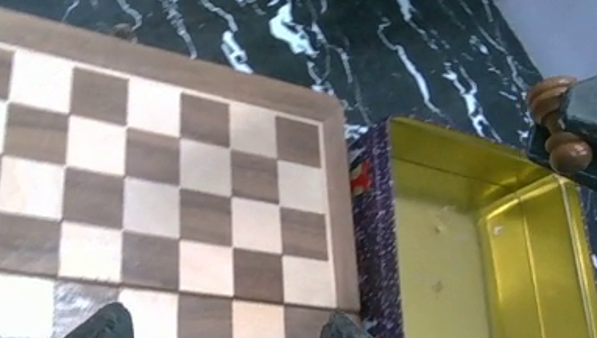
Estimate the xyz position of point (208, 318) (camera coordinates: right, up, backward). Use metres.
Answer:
(-0.046, -0.076, -0.335)

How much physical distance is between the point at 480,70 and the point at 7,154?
0.401 metres

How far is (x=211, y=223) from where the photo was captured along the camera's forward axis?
359 millimetres

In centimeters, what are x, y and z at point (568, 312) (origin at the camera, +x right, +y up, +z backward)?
(18.4, -9.9, -47.1)

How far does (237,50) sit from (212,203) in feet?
0.430

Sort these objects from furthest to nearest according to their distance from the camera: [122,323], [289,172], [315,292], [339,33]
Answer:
[339,33]
[289,172]
[315,292]
[122,323]

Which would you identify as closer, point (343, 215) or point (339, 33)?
point (343, 215)

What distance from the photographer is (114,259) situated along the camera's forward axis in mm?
322

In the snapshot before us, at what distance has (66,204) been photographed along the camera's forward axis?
0.321m

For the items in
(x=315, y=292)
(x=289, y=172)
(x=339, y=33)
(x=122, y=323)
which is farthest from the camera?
(x=339, y=33)

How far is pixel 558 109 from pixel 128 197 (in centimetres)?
21.4

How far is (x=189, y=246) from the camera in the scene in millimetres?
346

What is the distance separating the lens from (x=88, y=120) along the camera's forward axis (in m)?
0.347

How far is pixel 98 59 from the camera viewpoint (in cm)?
36.6

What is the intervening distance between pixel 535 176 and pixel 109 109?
0.312 m

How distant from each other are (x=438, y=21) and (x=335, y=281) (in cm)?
28.4

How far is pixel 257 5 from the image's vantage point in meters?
0.480

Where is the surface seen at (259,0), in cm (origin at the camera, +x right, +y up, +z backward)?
(-2.9, 11.6, -48.3)

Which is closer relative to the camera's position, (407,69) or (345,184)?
(345,184)

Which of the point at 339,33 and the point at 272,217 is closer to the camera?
the point at 272,217

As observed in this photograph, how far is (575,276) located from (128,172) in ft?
1.037

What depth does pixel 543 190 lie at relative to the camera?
0.511 metres

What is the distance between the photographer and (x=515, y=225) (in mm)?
517
